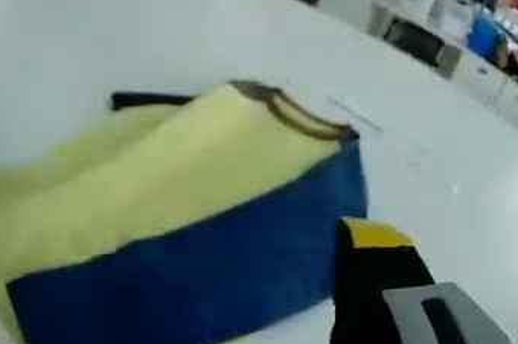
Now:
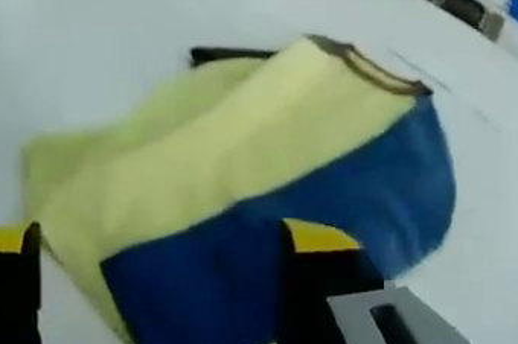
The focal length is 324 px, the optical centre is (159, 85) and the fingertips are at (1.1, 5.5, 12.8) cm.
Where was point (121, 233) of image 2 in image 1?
[28, 260]
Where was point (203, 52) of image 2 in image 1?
[124, 97]
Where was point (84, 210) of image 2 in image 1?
out of view
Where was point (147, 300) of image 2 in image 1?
[44, 320]
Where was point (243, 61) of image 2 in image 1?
[161, 107]
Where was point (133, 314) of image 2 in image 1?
[33, 331]
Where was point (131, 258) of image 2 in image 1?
[36, 283]
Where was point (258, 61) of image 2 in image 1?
[175, 107]
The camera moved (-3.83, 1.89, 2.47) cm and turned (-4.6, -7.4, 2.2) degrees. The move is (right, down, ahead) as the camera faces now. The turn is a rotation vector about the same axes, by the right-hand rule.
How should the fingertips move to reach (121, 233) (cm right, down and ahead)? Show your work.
Same point in image 1: (28, 260)
Lens distortion: too large to triangulate
Depth by eye ≈ 18.7 cm
Right of the camera ≈ -2.4 cm
Down from the camera ≈ 9.3 cm
Offset = (right, down, depth) - fingertips = (-2.4, 9.3, 18.7) - (1.1, 5.5, 12.8) = (-3.5, 3.8, 5.9) cm
If I closed now, would that point be between the fingertips? no
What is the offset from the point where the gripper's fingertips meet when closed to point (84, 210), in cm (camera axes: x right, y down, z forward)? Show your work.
Same point in image 1: out of view, so can't triangulate
Depth by eye ≈ 19.1 cm
Right of the camera ≈ -4.7 cm
Down from the camera ≈ 8.0 cm
Offset = (right, down, depth) - fingertips = (-4.7, 8.0, 19.1) - (1.1, 5.5, 12.8) = (-5.8, 2.5, 6.3) cm
If I closed now, would that point be between the fingertips? no
